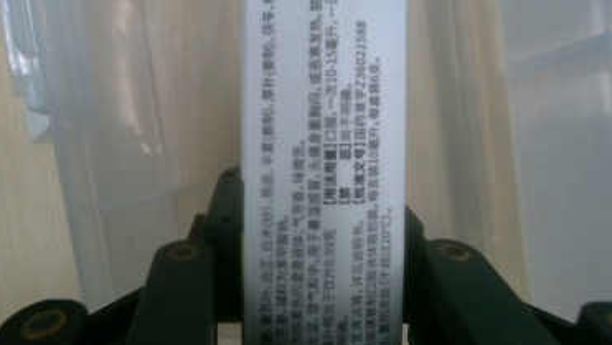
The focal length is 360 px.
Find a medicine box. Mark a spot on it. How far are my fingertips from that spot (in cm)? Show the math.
Where the fingertips would meet: pixel (291, 190), depth ≈ 11.2 cm
Medicine box: pixel (324, 137), depth ≈ 6.6 cm
Ahead = object depth − fingertip depth = 6.6 − 11.2 = -4.6 cm
Right of the fingertips ≈ 0.2 cm
Down from the fingertips ≈ -1.2 cm
Distance = √(ahead² + right² + down²) = √((-4.6)² + 0.2² + (-1.2)²) = 4.8 cm
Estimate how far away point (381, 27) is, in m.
0.066
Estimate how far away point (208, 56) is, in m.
0.201
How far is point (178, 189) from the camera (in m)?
0.206
